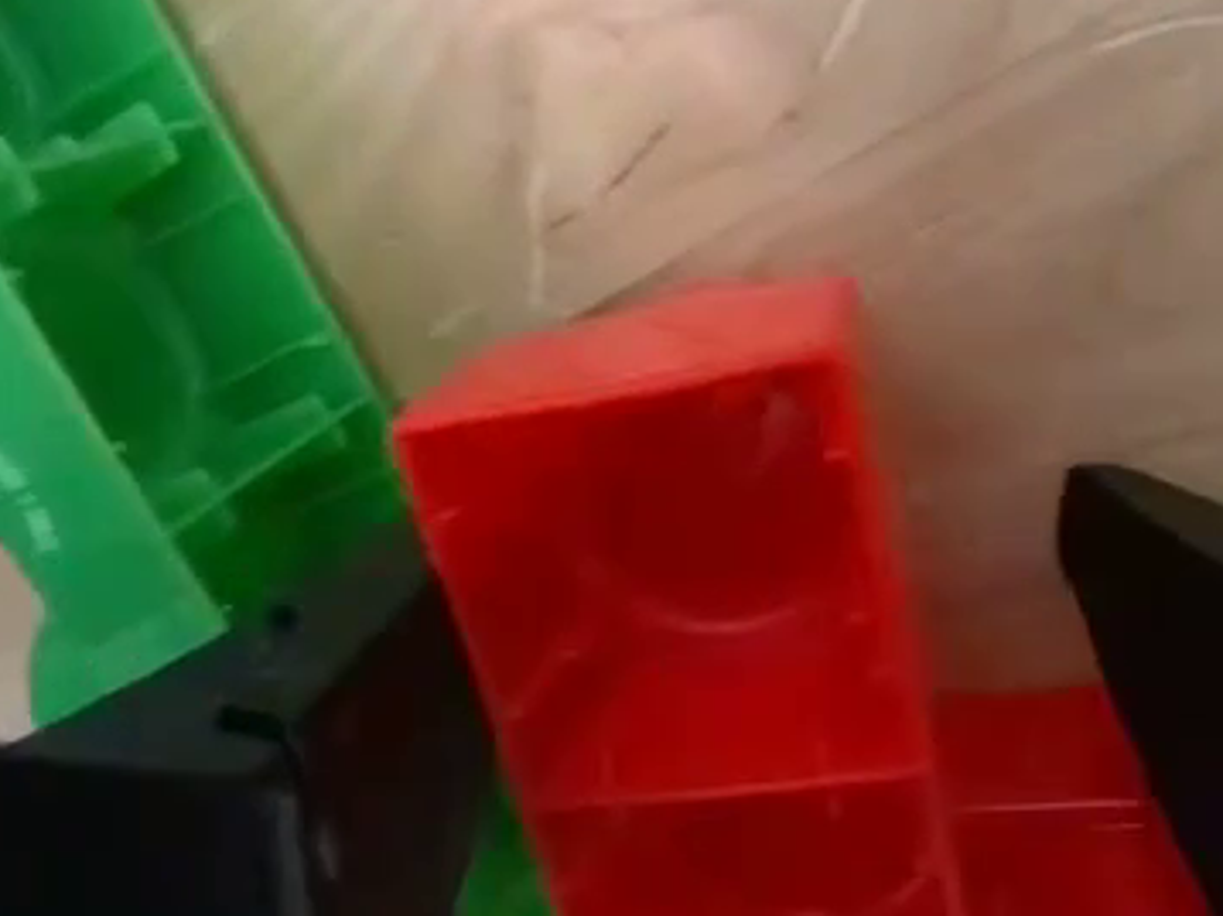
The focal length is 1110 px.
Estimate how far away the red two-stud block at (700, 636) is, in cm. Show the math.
Real size ~ 3.2 cm
Endpoints: (479, 678), (902, 599)
Size in pixels = sqrt((902 - 479)**2 + (678 - 599)**2) = 430 px
Distance from the camera = focal length * real size / size in pixels = 1110 * 3.2 / 430 = 8.3 cm
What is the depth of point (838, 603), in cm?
8.3
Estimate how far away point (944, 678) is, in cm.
12.3
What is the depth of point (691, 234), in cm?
11.3
